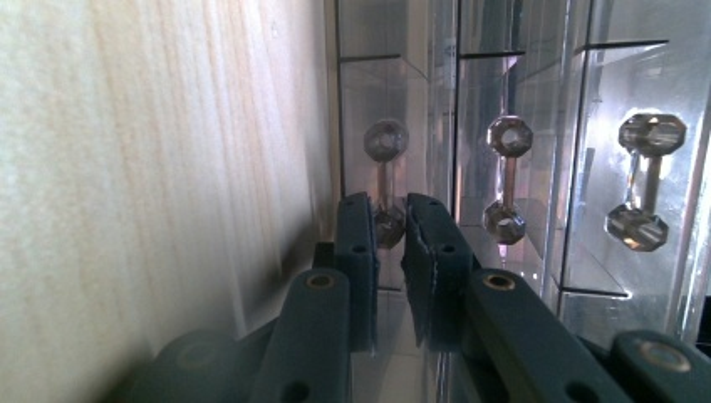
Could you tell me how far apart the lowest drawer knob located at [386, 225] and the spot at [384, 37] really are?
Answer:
I'd say 4.9 centimeters.
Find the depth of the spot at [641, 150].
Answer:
I'd estimate 9.2 centimeters.
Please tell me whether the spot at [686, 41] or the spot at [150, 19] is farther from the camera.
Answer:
the spot at [686, 41]
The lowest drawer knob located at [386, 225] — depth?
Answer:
It's about 10.0 centimeters away.
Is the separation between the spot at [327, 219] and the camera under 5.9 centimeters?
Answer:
no
